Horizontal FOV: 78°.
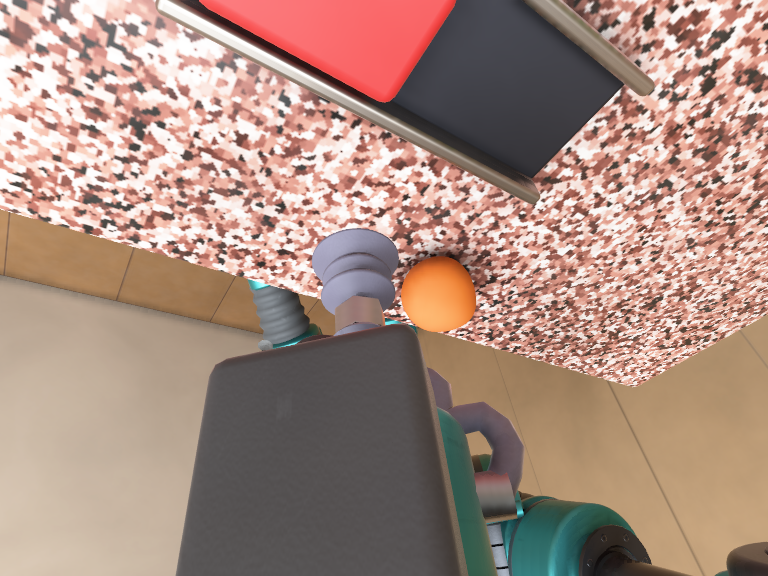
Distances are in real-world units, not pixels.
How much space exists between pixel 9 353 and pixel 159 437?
1.496 feet

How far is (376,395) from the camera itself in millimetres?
60

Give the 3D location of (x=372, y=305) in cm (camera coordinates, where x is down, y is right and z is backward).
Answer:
(0.4, -0.3, -11.8)

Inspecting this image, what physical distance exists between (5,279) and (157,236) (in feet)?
4.898

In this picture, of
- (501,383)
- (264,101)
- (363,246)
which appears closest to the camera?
(363,246)

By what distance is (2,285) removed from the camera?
1.377 meters

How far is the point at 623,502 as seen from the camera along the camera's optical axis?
1045 millimetres

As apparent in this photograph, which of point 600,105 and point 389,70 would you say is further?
point 600,105

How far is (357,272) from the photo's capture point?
0.119 meters

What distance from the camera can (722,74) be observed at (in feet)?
0.796

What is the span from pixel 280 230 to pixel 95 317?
1460mm

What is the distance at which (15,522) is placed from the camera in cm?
107.7

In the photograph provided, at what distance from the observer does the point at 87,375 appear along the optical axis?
4.442 ft

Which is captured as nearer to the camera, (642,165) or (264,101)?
(264,101)

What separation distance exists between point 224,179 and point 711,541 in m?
1.094

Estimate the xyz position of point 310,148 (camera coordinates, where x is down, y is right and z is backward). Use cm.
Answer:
(-7.2, -3.8, -24.4)

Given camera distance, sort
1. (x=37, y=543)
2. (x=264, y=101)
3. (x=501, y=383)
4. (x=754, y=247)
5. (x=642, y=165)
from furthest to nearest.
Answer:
1. (x=501, y=383)
2. (x=37, y=543)
3. (x=754, y=247)
4. (x=642, y=165)
5. (x=264, y=101)

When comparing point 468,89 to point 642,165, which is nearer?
point 468,89

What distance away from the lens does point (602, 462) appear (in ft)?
3.639

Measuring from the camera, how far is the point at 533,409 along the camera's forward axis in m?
1.316

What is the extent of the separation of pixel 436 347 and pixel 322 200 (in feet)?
5.032

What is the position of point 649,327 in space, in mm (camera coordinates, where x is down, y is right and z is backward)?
(36, 243, -430)

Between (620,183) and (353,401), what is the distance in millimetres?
286
